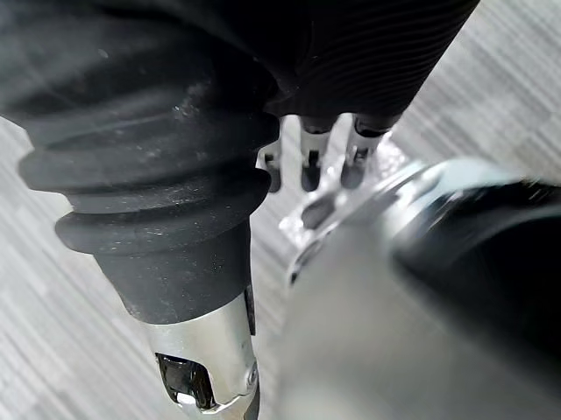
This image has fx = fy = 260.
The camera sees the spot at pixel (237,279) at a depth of 74 millimetres.
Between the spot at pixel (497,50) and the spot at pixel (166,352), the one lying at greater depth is the spot at pixel (497,50).
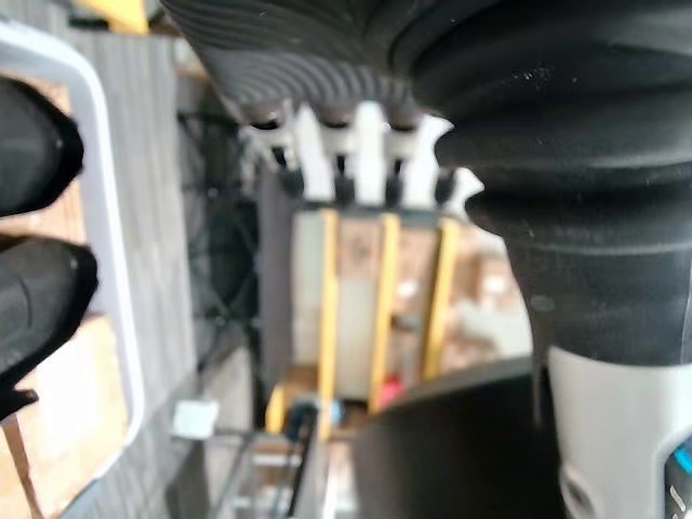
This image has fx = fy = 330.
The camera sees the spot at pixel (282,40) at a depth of 75 millimetres.
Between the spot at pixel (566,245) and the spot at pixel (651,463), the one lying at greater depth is the spot at pixel (651,463).
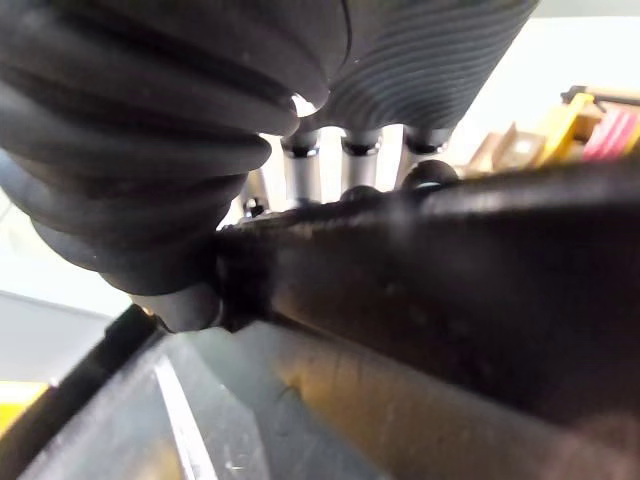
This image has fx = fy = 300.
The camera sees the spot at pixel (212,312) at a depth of 96 millimetres.
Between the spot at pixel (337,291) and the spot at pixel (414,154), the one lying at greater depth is the spot at pixel (414,154).
